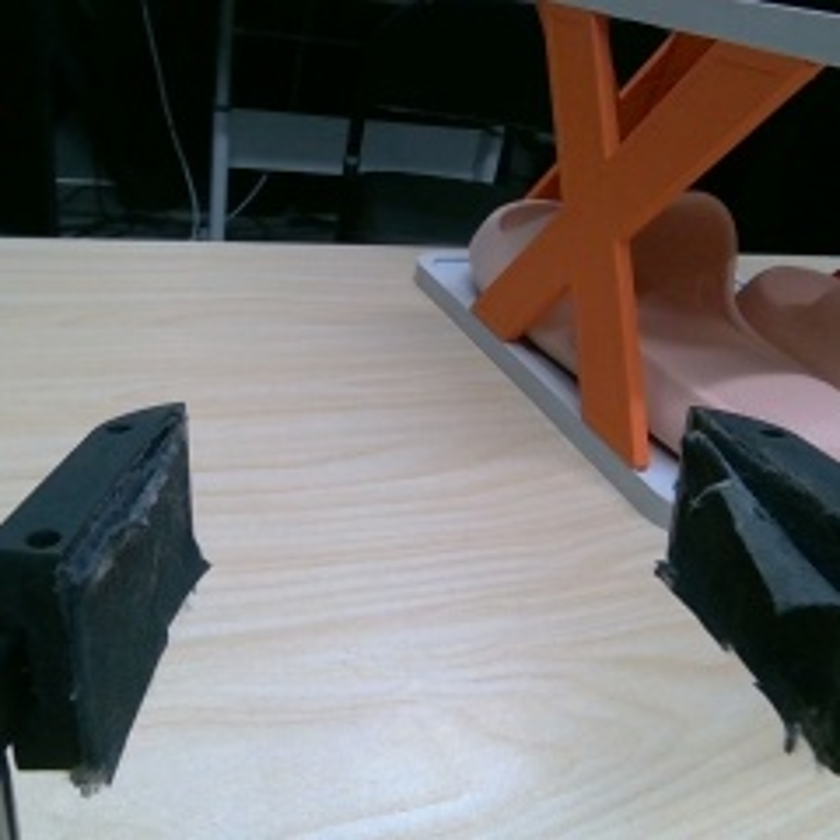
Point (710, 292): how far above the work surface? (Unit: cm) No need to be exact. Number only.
5
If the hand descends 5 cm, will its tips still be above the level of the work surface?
yep
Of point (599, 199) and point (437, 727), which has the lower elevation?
point (437, 727)
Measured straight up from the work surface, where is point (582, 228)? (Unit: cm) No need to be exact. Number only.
8
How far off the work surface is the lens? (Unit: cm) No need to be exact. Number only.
17
